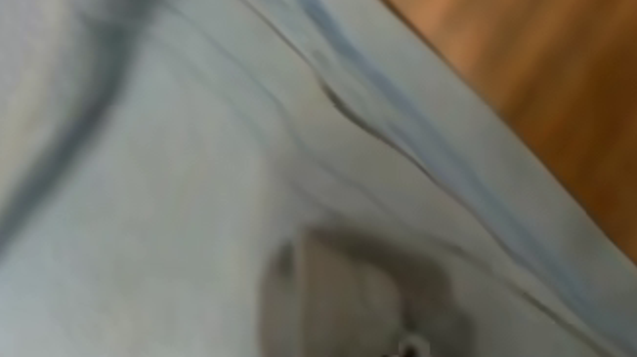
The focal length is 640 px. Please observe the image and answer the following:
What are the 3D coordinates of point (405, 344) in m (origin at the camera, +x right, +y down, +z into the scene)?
(0.016, 0.030, 0.114)

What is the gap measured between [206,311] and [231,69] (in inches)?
1.90

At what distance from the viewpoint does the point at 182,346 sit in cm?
13.0

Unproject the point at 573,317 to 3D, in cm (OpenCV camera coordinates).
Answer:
(4.4, 2.4, 10.7)

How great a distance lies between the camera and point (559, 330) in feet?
0.354

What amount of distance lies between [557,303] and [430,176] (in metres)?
0.031

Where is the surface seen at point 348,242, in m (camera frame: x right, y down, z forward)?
(0.006, 0.012, 0.117)

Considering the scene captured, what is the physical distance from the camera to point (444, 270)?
0.112 metres

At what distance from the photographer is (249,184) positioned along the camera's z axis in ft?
0.398

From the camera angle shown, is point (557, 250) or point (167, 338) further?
point (167, 338)

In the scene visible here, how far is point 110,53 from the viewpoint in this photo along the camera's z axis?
4.98 inches

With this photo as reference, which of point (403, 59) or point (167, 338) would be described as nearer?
point (403, 59)

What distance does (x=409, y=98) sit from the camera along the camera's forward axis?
111mm

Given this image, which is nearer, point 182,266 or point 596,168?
point 596,168

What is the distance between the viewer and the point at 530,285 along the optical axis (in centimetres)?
10.8

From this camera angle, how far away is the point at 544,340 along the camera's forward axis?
0.357 ft

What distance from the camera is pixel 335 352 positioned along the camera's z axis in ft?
0.379

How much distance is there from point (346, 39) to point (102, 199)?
60 mm

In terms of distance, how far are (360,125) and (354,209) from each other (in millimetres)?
15

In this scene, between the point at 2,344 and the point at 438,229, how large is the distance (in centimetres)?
10.3
